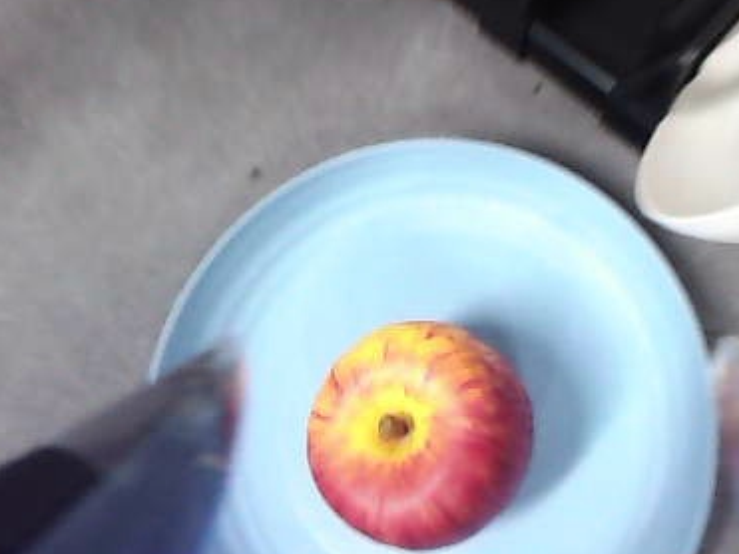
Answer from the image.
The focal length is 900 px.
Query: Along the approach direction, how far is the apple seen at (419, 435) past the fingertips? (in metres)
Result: 0.104 m
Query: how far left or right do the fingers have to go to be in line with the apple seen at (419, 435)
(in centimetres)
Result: 1.9 cm left
